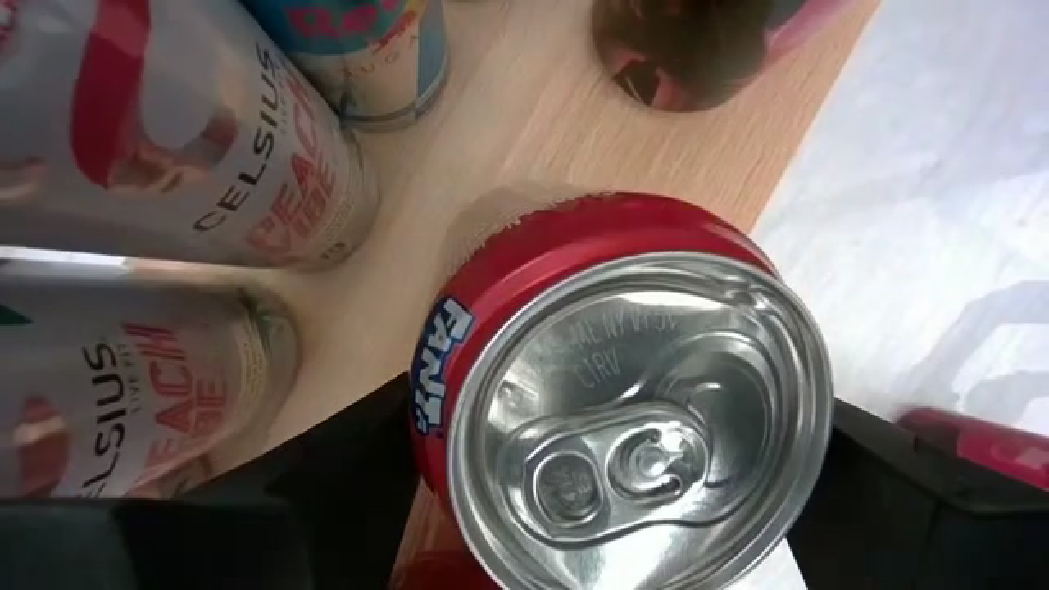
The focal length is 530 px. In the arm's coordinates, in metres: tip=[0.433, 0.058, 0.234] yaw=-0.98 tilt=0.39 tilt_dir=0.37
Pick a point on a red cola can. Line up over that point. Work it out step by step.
Red cola can: at (620, 369)
Going straight down, the gripper lands at: (578, 392)
Error right in the image ≈ 0.000 m
Error up in the image ≈ 0.009 m
Image right, in the arm's axes = (cos(yaw), sin(yaw)) = (cos(-0.98), sin(-0.98)) = (0.557, -0.830)
Image up, in the arm's axes = (-sin(yaw), cos(yaw)) = (0.830, 0.557)
Move = error right × image right + error up × image up = 0.000 × (0.557, -0.830) + 0.009 × (0.830, 0.557) = (0.007, 0.005) m
Target = tip + move = (0.433, 0.058) + (0.007, 0.005) = (0.440, 0.063) m
Length of the move = √(0.007² + 0.005²) = 0.009 m
Lined up already (within 0.02 m)? 0.009 < 0.02, so yes
